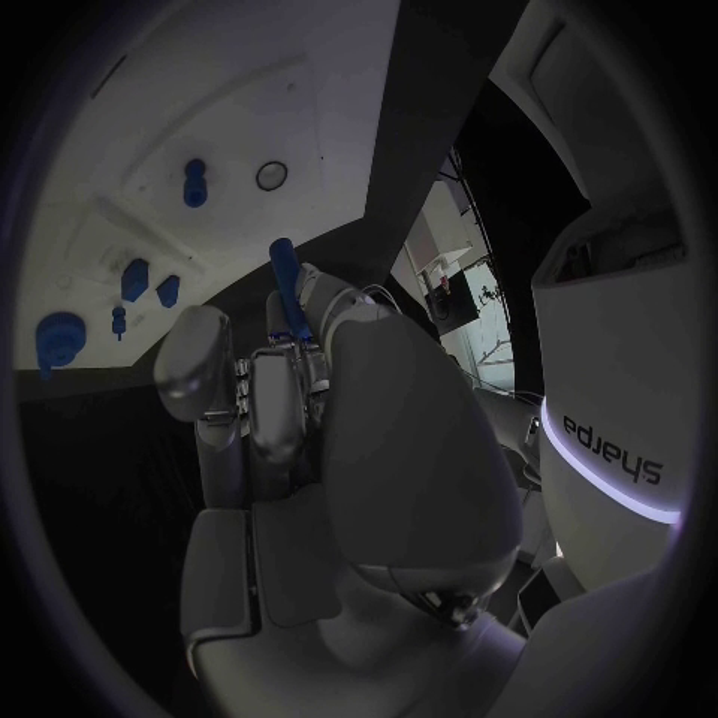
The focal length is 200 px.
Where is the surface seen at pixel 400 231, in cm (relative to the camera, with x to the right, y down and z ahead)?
(7.4, -16.4, 29.4)

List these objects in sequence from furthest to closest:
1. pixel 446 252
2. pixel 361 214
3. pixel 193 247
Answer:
pixel 446 252 → pixel 361 214 → pixel 193 247

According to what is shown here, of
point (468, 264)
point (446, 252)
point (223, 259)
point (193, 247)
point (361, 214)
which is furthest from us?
point (468, 264)

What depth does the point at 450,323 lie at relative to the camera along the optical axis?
61.36 inches

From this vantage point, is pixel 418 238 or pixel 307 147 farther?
pixel 418 238

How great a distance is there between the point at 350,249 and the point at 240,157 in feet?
0.689

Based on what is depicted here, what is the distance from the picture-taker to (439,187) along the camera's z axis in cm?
128.2

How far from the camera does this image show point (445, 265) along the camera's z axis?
1418 millimetres

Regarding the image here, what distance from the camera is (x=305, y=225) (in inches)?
7.10

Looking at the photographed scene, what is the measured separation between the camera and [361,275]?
41.5 cm

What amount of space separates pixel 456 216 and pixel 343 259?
60.25 inches

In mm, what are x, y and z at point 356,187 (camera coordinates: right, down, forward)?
(3, -129, 163)

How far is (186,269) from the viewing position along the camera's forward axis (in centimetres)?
13.5

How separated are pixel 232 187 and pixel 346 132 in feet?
0.265

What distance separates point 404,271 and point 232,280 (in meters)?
1.500

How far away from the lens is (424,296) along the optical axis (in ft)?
5.295

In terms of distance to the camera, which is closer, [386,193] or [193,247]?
[193,247]

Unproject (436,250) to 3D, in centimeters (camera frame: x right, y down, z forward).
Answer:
(59.4, -62.9, 131.0)

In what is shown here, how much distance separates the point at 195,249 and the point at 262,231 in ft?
0.196

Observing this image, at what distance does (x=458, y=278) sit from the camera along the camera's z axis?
4.671 ft

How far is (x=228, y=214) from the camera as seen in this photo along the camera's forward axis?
0.116 metres

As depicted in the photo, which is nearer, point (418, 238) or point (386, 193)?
point (386, 193)

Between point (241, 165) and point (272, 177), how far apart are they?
0.025 m
